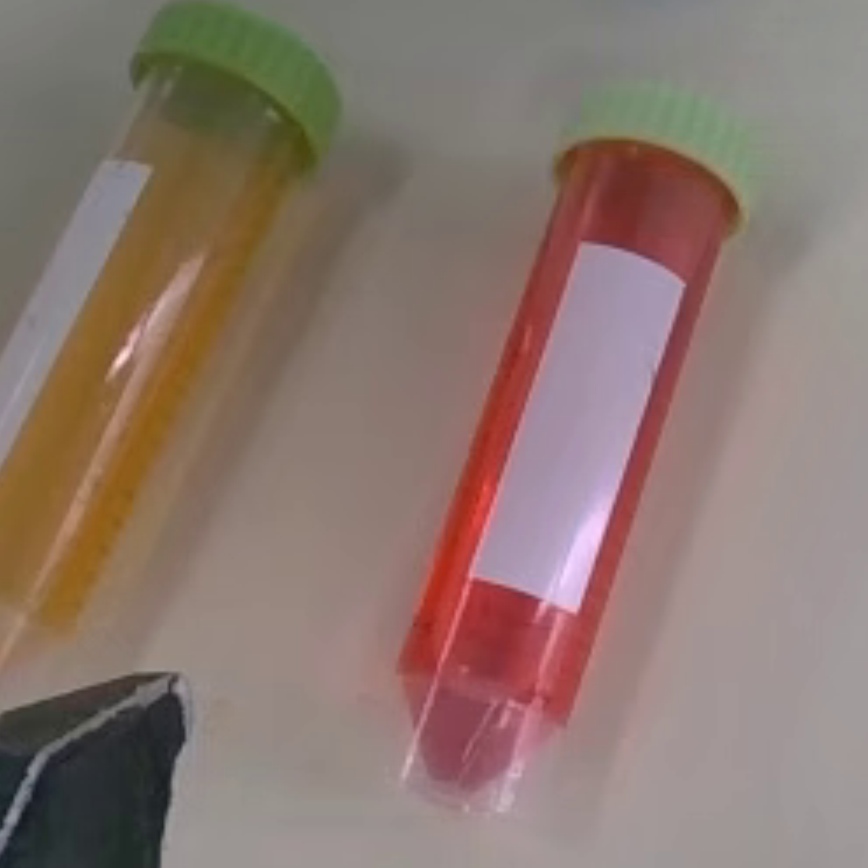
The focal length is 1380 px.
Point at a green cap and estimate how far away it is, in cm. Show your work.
Pixel: (194, 29)
Edges: (149, 28), (342, 111)
Span in the image = √((342 - 149)² + (111 - 28)²) = 210 px
True span ≈ 3.4 cm
Distance from the camera = focal length × true span / span in the image = 1380 × 3.4 / 210 = 22.3 cm
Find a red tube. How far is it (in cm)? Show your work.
Pixel: (530, 554)
Edges: (449, 794), (664, 150)
Span in the image = √((664 - 449)² + (794 - 150)²) = 679 px
True span ≈ 10.9 cm
Distance from the camera = focal length × true span / span in the image = 1380 × 10.9 / 679 = 22.2 cm
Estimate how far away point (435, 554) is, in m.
0.21
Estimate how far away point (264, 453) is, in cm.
23.9
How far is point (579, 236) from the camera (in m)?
0.22
